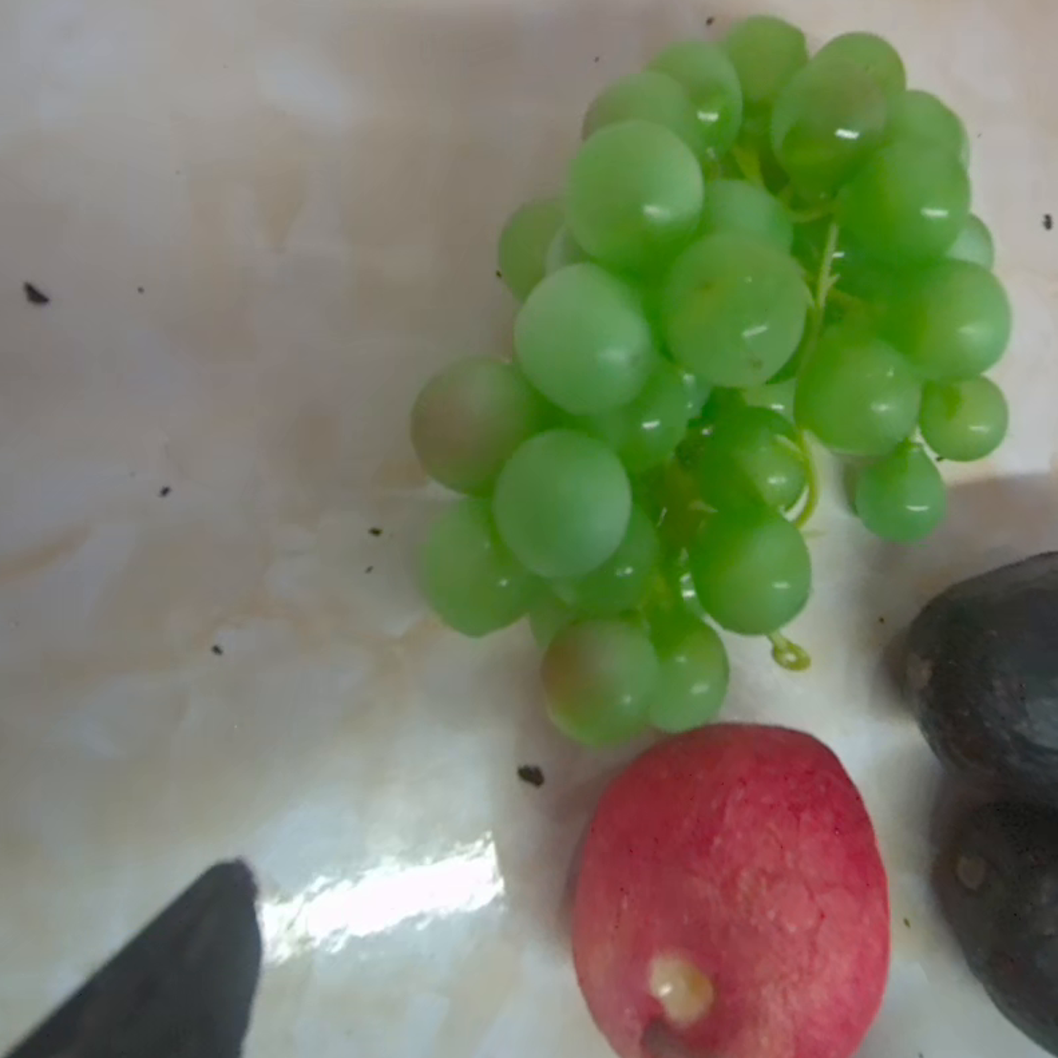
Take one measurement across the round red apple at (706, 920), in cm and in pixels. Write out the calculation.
Physical size ~ 5.2 cm
Edges: (570, 920), (890, 920)
Size in pixels = 890 - 570 = 320 px
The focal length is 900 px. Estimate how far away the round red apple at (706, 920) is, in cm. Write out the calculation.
Depth = focal length * physical size / size in pixels = 900 * 5.2 / 320 = 14.6 cm
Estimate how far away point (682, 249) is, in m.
0.117
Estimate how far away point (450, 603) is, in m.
0.129
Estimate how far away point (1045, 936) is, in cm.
18.3
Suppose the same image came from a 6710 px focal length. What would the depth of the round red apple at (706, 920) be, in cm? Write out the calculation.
Depth = focal length * physical size / size in pixels = 6710 * 5.2 / 320 = 109.0 cm
